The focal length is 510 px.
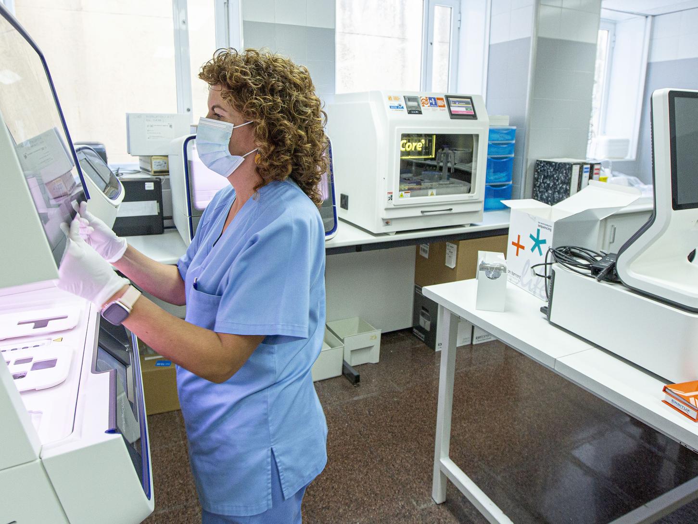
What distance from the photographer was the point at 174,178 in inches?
96.9

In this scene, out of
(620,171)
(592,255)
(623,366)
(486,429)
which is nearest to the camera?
(623,366)

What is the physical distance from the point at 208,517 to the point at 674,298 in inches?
47.6

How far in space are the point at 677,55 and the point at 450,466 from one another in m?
4.91

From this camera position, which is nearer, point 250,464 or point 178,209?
point 250,464

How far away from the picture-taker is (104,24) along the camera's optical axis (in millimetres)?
2896

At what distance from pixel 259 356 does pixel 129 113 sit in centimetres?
195

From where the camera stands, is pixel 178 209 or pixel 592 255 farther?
pixel 178 209

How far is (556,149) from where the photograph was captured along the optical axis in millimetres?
3606

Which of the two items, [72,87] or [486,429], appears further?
[72,87]

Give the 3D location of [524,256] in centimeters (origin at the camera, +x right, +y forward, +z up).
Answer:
(65, 186, 2)

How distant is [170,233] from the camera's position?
106 inches

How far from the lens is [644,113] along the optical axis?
5175 millimetres

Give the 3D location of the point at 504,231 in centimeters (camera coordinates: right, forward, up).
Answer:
(95, 305, 18)

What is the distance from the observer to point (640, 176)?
17.1 ft

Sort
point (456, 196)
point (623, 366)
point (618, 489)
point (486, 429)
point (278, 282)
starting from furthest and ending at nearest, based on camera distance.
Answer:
1. point (456, 196)
2. point (486, 429)
3. point (618, 489)
4. point (623, 366)
5. point (278, 282)

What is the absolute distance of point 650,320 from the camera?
47.7 inches

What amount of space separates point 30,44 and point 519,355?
111 inches

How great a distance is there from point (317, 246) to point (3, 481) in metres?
0.66

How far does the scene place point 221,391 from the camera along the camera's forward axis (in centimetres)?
113

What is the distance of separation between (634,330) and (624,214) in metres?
2.39

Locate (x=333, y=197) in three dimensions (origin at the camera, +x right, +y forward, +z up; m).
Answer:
(-0.07, 2.51, 0.31)

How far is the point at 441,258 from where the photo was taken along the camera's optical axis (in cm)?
317
